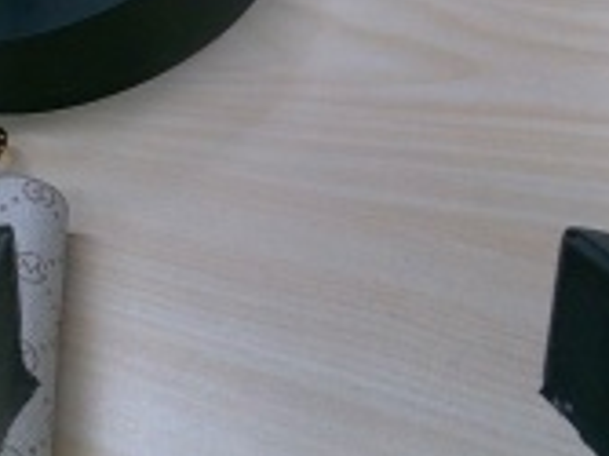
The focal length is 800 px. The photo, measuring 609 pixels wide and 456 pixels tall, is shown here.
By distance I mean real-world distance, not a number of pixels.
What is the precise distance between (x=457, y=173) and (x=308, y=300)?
0.167 ft

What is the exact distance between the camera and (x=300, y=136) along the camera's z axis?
0.721 feet

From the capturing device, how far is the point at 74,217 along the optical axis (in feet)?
0.706

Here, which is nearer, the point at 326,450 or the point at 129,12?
the point at 326,450

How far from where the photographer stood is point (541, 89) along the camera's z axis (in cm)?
21.7

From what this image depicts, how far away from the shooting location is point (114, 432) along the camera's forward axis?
0.175m

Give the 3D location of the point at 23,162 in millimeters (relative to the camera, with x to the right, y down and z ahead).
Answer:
(-85, -20, 232)

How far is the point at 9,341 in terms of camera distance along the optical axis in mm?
93

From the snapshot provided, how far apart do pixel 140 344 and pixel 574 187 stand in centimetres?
11.0

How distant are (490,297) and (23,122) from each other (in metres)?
0.152

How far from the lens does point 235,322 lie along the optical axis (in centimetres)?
18.7

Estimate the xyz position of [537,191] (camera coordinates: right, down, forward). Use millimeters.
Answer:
(55, -9, 197)

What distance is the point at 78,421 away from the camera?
0.583 feet

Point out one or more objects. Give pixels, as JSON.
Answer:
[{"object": "key case", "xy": [41, 381]}]

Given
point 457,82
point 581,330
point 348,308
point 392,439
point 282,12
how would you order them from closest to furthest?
1. point 581,330
2. point 392,439
3. point 348,308
4. point 457,82
5. point 282,12

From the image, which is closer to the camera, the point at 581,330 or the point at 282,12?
the point at 581,330

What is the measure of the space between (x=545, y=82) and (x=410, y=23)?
0.045m

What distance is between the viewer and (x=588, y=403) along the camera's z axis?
95mm
